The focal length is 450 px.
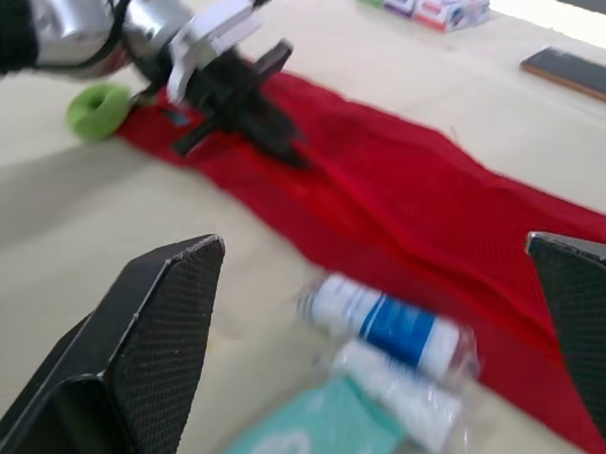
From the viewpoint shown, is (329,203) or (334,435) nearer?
(334,435)

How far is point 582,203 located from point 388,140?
16.4 centimetres

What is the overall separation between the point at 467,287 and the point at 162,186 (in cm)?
24.4

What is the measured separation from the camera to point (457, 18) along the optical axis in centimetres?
58.1

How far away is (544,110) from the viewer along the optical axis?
1.461ft

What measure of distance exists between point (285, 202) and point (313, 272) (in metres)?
0.071

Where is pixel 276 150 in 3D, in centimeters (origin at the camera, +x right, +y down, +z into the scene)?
(-2.1, -6.1, 36.0)

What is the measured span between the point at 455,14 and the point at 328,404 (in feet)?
1.806

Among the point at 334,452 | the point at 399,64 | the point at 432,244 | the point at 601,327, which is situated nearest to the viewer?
the point at 601,327

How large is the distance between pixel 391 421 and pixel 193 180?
0.245m

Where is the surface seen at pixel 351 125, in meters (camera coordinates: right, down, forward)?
(0.046, -0.093, 0.410)

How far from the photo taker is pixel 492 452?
0.211m

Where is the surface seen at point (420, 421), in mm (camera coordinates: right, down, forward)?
(57, 93, 211)

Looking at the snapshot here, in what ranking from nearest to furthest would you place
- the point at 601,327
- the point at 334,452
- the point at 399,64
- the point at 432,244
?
1. the point at 601,327
2. the point at 334,452
3. the point at 432,244
4. the point at 399,64

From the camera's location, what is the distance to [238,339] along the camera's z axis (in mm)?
261

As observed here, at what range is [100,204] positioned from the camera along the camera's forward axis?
351 mm

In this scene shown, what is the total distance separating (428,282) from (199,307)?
21.6 cm

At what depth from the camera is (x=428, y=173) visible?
356mm

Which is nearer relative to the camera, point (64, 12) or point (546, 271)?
point (546, 271)

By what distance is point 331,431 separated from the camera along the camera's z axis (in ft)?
0.654

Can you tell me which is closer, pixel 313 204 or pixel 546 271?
pixel 546 271

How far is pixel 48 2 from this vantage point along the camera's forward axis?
1.061ft

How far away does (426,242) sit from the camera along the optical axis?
0.977ft
